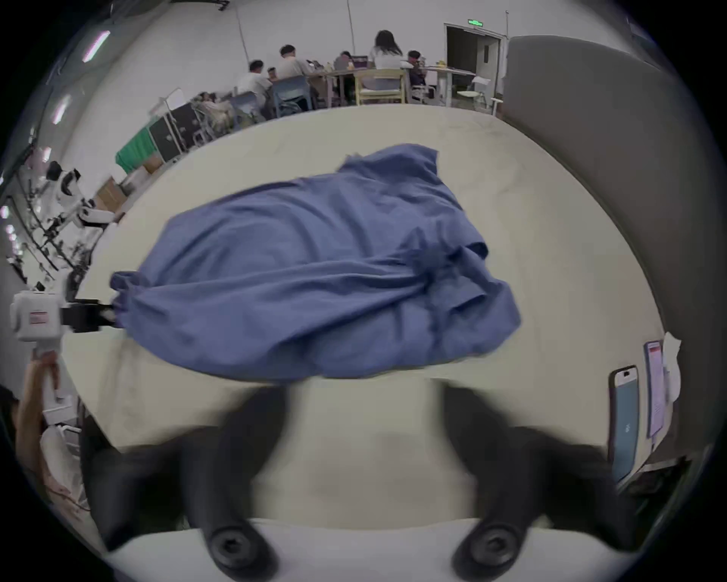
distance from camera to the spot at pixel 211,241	30.1 centimetres
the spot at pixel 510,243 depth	25.8 centimetres
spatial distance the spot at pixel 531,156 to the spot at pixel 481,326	65.7 centimetres
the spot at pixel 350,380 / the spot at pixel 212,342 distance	16.3 centimetres
